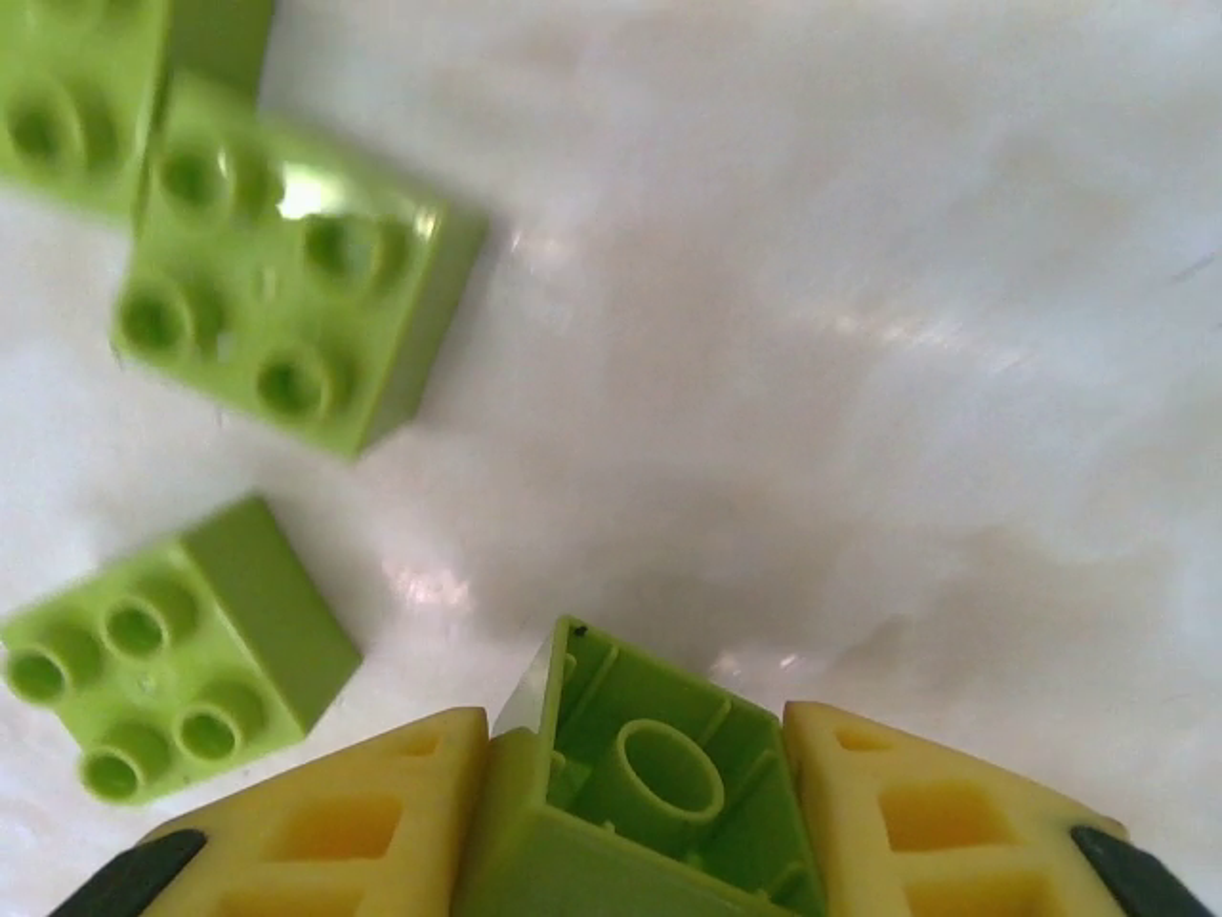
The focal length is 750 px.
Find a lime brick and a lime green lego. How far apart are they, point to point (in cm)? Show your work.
Lime brick: pixel (298, 277), depth ~ 8.0 cm
Lime green lego: pixel (201, 654), depth ~ 9.5 cm
Offset across the image ~ 4.8 cm
Depth offset = 9.5 - 8.0 = 1.5 cm
Distance = sqrt(offset across the image**2 + depth offset**2) = sqrt(4.8**2 + 1.5**2) = 5.0 cm
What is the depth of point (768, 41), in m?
0.088
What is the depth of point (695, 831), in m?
0.073
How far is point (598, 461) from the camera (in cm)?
10.4
